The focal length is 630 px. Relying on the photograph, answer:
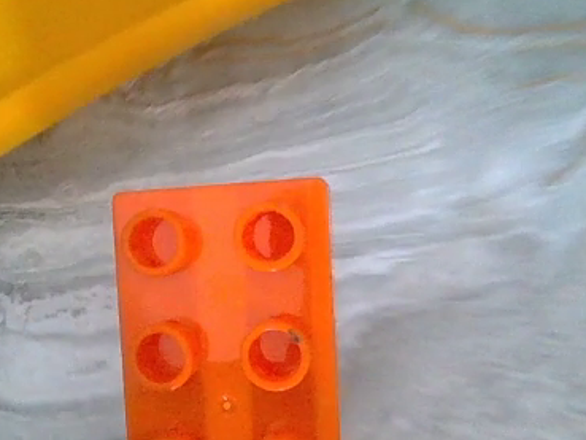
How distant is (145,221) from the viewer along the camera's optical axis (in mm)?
85

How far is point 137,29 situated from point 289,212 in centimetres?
4.4

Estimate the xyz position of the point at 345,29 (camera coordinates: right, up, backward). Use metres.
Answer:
(0.011, 0.042, -0.144)

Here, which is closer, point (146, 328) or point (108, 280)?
point (146, 328)

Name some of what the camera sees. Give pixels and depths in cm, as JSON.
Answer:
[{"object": "orange-red lego", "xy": [227, 356], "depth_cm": 8.5}, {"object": "yellow-orange container", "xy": [86, 7], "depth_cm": 9.8}]

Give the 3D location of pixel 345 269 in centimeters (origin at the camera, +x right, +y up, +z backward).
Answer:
(1.1, -1.1, -13.7)

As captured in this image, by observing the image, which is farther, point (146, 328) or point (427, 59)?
point (427, 59)

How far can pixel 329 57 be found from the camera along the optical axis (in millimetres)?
143

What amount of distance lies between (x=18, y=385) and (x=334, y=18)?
0.106 meters

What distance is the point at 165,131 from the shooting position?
0.448 ft

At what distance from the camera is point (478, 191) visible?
0.142 meters

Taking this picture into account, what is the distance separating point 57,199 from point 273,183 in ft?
0.221

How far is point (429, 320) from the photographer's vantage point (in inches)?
5.41

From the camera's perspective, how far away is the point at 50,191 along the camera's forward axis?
13.2 centimetres

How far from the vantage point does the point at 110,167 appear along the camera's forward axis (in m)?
0.134

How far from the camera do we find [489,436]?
0.445ft

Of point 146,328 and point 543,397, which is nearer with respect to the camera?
point 146,328

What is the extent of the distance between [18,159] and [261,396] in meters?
0.082
